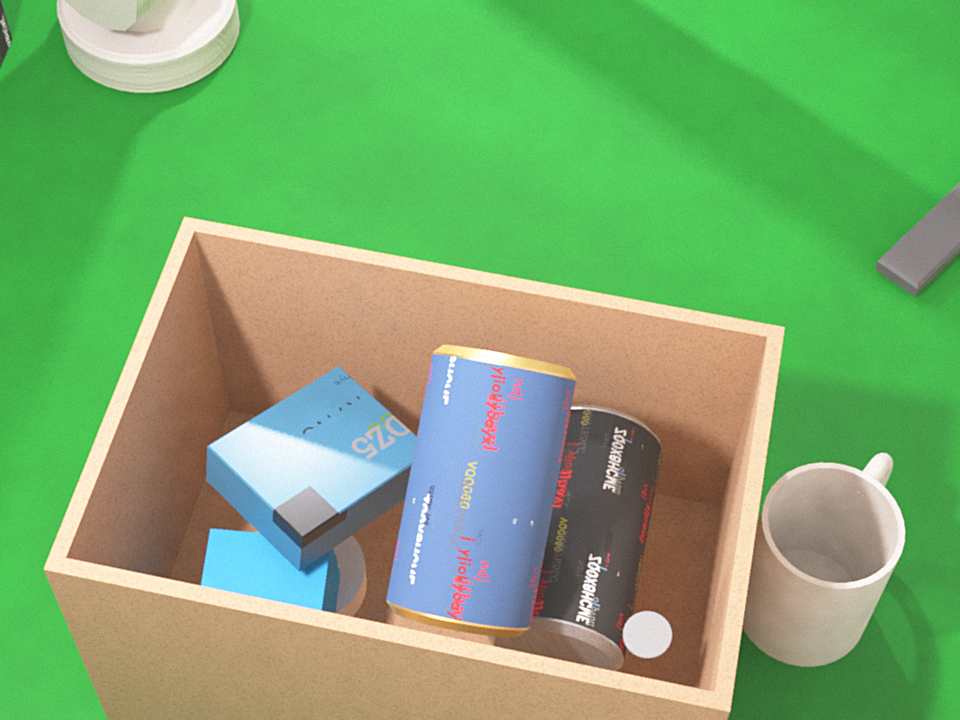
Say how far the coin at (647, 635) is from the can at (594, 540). about 2.0in
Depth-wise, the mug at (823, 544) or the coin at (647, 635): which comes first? the coin
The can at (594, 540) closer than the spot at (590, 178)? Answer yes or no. yes
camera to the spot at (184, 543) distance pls about 36.9in
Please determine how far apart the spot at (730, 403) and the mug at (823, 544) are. about 4.5in
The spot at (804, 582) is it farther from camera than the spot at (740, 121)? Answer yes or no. no
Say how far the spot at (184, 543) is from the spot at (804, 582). about 13.2in
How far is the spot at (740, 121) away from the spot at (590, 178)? about 4.4in
